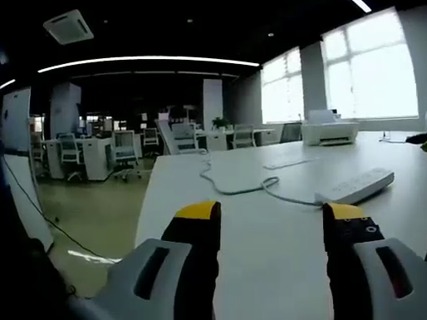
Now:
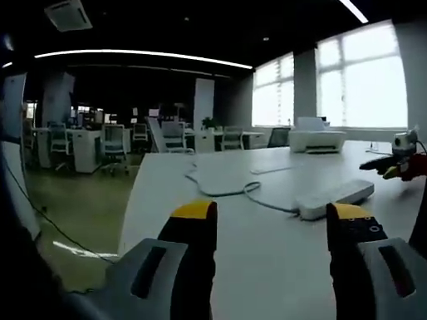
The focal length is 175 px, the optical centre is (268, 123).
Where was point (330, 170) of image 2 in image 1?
[346, 161]
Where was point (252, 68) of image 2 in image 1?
[259, 65]
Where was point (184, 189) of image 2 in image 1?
[200, 188]
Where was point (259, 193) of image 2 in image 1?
[278, 187]
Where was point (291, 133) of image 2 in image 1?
[303, 127]
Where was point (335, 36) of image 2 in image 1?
[339, 28]
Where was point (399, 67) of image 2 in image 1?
[406, 55]
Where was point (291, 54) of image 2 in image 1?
[297, 48]
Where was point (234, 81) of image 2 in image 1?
[242, 80]
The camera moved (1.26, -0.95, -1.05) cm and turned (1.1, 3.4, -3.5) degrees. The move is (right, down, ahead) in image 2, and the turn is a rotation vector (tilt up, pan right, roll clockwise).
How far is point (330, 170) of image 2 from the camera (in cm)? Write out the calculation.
In image 1: (346, 161)
Lens distortion: too large to triangulate
Estimated depth ≈ 71.0 cm
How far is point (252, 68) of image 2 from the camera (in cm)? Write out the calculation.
In image 1: (259, 65)
Lens distortion: small
Without the rotation = (259, 65) rotated by (-1.1, -3.4, 3.5) degrees = (252, 68)
Parallax in x = 252 − 252 = 0 px, too small to triangulate
Estimated depth ≈ 495.9 cm
